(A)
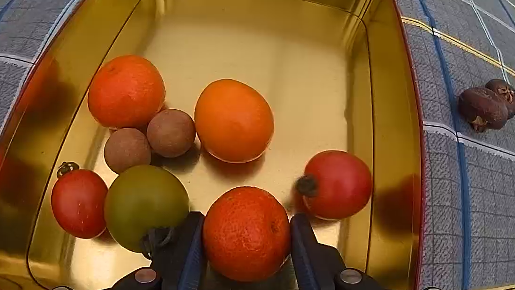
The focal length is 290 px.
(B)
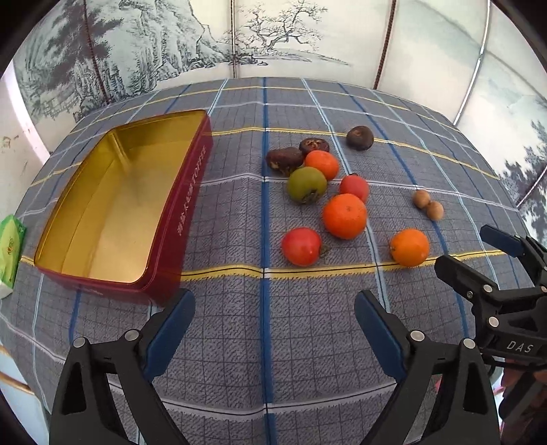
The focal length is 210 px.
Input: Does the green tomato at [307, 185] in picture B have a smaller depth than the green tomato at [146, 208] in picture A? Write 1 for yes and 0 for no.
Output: 0
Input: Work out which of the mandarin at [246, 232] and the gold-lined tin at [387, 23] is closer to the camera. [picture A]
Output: The mandarin
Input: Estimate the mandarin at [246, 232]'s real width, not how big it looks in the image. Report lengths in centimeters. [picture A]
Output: Approx. 3.2 cm
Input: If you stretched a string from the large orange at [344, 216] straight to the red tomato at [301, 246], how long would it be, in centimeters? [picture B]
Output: Approx. 4.6 cm
